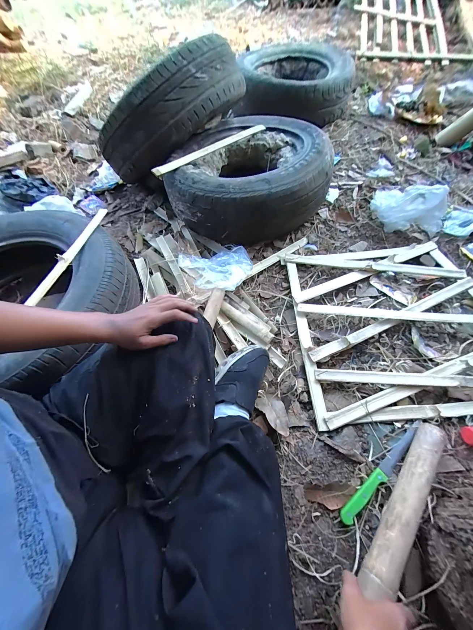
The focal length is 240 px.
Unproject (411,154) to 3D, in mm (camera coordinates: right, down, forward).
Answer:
(790, -728, 1066)

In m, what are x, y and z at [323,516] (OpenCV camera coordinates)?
(0.164, 0.378, 0.442)

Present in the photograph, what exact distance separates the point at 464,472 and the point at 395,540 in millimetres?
212

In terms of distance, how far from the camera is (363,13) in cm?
148.7

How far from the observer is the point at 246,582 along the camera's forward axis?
0.282 metres

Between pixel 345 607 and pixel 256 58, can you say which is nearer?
pixel 345 607

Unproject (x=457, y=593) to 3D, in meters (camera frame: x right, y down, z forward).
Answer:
(0.297, 0.374, 0.317)

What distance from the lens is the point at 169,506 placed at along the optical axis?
0.366 m

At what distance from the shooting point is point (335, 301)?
0.683m

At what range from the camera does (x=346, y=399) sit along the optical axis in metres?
0.549

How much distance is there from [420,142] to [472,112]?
185 millimetres

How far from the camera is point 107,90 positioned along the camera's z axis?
1.504 meters

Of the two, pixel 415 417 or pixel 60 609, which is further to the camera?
pixel 415 417

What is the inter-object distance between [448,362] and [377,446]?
0.254 m

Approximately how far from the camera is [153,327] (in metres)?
0.410

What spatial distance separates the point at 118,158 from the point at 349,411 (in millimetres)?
1079

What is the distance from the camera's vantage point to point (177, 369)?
413mm

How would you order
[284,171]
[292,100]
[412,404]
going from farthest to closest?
[292,100] > [284,171] > [412,404]

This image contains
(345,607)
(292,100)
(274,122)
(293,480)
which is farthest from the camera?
(292,100)

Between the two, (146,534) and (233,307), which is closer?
(146,534)

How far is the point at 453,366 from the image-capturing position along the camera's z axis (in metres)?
0.528

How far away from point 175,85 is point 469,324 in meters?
1.064

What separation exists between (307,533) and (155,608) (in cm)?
28.0
